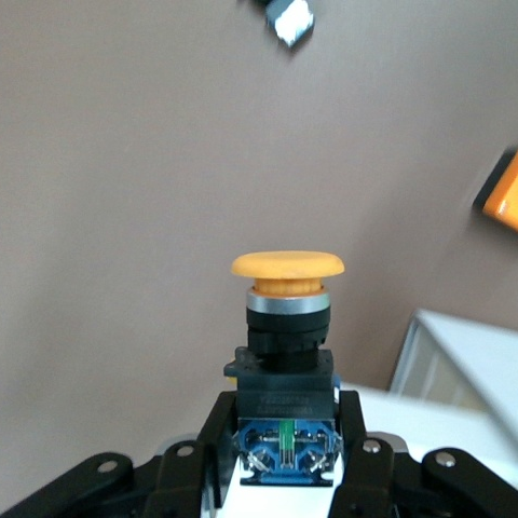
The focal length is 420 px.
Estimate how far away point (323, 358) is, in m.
0.148
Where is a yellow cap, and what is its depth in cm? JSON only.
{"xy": [289, 272], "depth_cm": 13.5}
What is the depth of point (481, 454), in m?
0.246
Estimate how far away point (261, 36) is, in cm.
42.7
